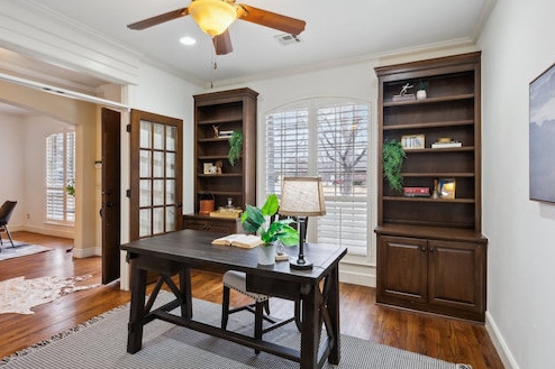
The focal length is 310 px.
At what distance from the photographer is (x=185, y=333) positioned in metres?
2.69

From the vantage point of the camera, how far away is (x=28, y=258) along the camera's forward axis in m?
4.89

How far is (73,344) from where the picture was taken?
96.7 inches

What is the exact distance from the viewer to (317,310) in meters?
1.82

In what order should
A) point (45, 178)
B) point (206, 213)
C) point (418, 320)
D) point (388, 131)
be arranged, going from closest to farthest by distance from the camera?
point (418, 320)
point (388, 131)
point (206, 213)
point (45, 178)

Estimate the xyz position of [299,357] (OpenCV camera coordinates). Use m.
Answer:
(0.13, 1.04, 1.90)

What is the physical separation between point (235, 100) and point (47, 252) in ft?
14.1

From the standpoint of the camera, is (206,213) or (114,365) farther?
(206,213)

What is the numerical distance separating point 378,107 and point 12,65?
4.75 metres

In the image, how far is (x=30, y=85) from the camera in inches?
106

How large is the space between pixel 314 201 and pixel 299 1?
1.79 metres

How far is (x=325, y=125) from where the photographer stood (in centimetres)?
409

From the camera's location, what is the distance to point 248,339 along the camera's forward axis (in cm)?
207

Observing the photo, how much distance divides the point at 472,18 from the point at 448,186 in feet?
5.42

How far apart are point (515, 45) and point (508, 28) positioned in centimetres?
24

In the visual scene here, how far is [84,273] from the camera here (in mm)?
4249

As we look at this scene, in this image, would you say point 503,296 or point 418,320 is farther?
point 418,320

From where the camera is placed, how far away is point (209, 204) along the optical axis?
4577mm

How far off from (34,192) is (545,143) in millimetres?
9051

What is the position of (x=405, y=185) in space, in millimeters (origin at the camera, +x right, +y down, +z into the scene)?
(1503, 3, 3681)

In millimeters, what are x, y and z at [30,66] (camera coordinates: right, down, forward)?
(-3324, -1595, 3921)

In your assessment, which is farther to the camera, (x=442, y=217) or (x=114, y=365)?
(x=442, y=217)

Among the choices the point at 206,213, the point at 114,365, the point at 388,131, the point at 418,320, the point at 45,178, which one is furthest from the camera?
the point at 45,178
